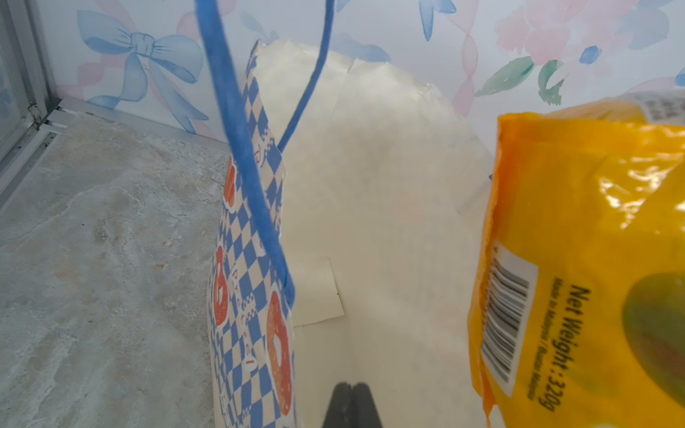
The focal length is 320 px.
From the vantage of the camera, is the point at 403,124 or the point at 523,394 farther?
the point at 403,124

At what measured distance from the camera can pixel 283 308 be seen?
0.127 metres

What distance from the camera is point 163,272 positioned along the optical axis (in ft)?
1.228

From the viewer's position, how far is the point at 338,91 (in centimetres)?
26.3

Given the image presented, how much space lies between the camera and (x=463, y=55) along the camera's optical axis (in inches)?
18.20

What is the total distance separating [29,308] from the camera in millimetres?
312

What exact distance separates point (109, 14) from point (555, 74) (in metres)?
0.634

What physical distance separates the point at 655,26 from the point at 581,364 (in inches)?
23.97

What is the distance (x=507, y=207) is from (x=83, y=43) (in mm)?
557

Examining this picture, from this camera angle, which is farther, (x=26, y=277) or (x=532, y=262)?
(x=26, y=277)

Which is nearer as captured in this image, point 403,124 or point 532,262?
point 532,262

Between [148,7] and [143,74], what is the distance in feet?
0.301

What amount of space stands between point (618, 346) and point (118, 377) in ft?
1.220

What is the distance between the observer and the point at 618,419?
0.291 ft

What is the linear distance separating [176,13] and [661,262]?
508 millimetres

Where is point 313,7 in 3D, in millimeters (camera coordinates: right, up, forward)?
(-36, 246, 414)

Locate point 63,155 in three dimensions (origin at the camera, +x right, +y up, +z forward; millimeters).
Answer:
(-338, 67, 410)

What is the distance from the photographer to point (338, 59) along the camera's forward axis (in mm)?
245

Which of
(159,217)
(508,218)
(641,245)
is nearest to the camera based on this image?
(641,245)

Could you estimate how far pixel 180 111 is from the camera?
51.4 cm

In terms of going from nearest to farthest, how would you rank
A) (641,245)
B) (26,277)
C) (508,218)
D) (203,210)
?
(641,245), (508,218), (26,277), (203,210)

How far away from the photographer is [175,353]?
0.334 metres

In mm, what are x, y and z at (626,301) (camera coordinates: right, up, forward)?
(75, -21, 82)
